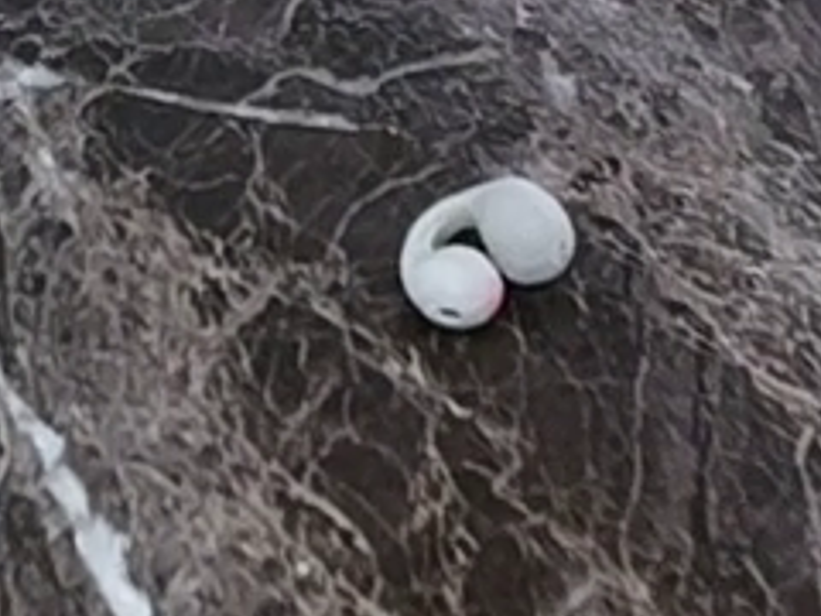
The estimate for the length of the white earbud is 28 mm.
